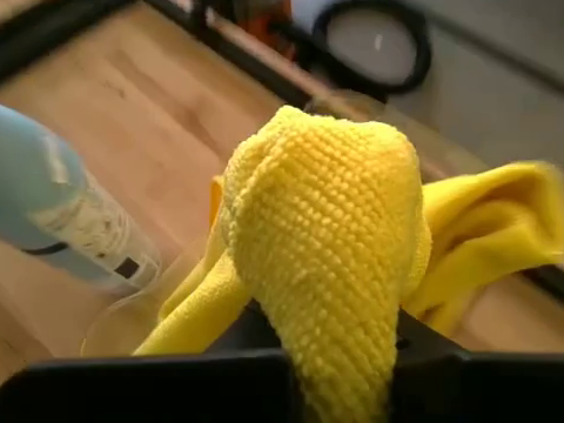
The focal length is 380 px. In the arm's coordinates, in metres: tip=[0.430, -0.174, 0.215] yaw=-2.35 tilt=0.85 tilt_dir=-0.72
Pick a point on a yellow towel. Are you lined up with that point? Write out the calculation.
Yellow towel: at (328, 235)
Going straight down, the gripper lands at: (319, 278)
Error right in the image ≈ 0.000 m
Error up in the image ≈ -0.007 m, after correcting for the viewing angle (in raw pixels, the point is above the landing spot)
Image right, in the arm's axes = (cos(yaw), sin(yaw)) = (cos(-2.35), sin(-2.35)) = (-0.703, -0.711)
Image up, in the arm's axes = (-sin(yaw), cos(yaw)) = (0.711, -0.703)
Move = error right × image right + error up × image up = 0.000 × (-0.703, -0.711) + (-0.007) × (0.711, -0.703) = (-0.005, 0.005) m
Target = tip + move = (0.430, -0.174) + (-0.005, 0.005) = (0.425, -0.169) m
Length of the move = √((-0.005)² + 0.005²) = 0.007 m
Lined up (within 0.02 m)? 0.007 < 0.02, so yes
